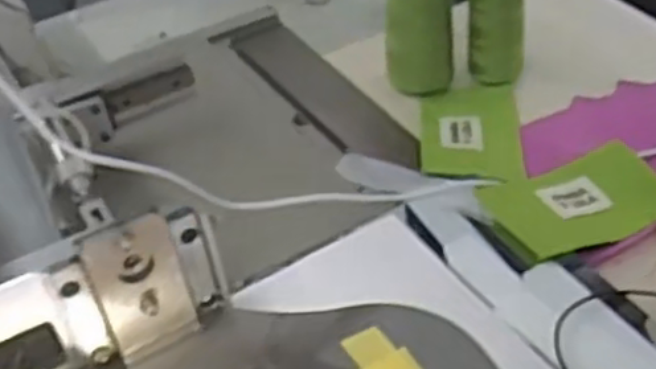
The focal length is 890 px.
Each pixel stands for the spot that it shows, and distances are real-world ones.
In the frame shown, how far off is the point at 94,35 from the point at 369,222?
59.9 centimetres

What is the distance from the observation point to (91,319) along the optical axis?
0.481 metres

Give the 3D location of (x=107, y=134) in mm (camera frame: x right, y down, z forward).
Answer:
(-162, -37, 677)

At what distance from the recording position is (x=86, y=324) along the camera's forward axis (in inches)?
18.98

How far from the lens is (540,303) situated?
21.03 inches

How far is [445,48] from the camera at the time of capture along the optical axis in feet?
2.452

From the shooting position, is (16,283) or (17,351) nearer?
(16,283)

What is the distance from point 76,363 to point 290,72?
38.7cm

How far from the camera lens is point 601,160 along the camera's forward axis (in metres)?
0.645

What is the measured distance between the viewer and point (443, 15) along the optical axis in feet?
2.413

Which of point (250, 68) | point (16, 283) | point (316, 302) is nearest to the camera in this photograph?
point (16, 283)

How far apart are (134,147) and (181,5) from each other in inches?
17.84

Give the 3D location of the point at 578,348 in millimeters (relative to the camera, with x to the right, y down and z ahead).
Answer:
(145, 95, 501)

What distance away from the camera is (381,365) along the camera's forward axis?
51.6 centimetres

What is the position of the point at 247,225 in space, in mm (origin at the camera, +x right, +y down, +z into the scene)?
(-54, 28, 610)

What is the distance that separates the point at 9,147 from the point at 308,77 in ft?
1.030

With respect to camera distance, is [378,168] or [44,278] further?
[378,168]

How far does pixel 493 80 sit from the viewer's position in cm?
76.0

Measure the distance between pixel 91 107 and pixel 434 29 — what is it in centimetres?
28.0

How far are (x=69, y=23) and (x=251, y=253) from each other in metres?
0.584

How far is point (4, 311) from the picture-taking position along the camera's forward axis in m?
0.460

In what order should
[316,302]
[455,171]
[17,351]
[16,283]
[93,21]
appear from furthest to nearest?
[93,21], [455,171], [316,302], [17,351], [16,283]
